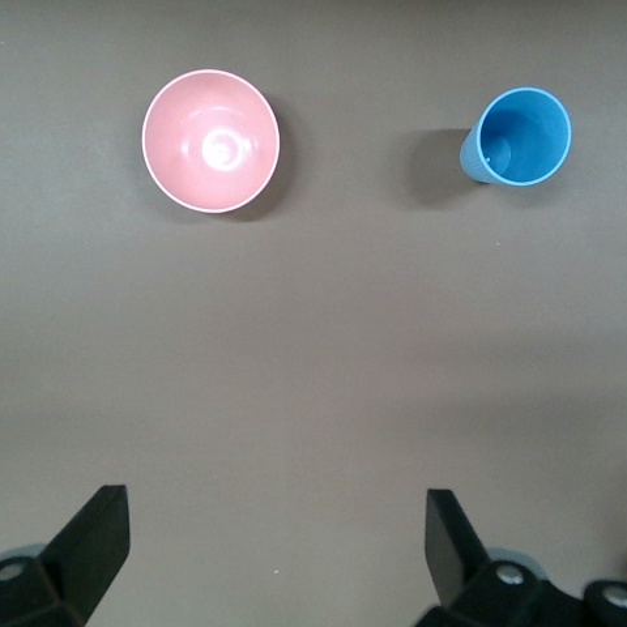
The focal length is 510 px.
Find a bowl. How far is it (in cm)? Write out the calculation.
Position in the image: (212, 136)
Edge pixels: (210, 69), (210, 212)
Span in the image = 212 - 69 = 143 px
Physical span ≈ 13.8 cm
Depth = focal length * physical span / span in the image = 510 * 13.8 / 143 = 49.2 cm
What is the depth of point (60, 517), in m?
0.611
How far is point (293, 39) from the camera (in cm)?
52.7
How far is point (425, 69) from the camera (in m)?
0.529
